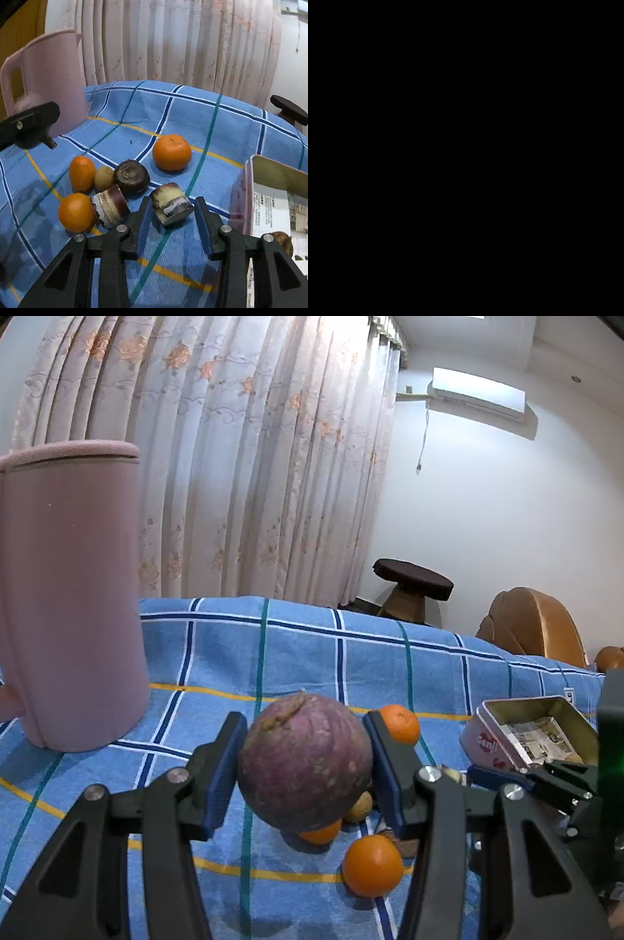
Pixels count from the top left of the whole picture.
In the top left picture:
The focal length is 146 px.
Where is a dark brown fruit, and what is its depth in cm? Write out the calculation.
Pixel: (131, 176)
Edge pixels: (121, 162), (141, 192)
Size in the image = √((141 - 121)² + (192 - 162)²) = 36 px
Actual size ≈ 3.8 cm
Depth = focal length · actual size / size in the image = 146 · 3.8 / 36 = 15.4 cm
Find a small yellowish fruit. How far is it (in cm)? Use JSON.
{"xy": [103, 178], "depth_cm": 14.1}
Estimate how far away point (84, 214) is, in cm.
10.8
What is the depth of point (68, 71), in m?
0.180
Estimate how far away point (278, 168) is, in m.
0.139
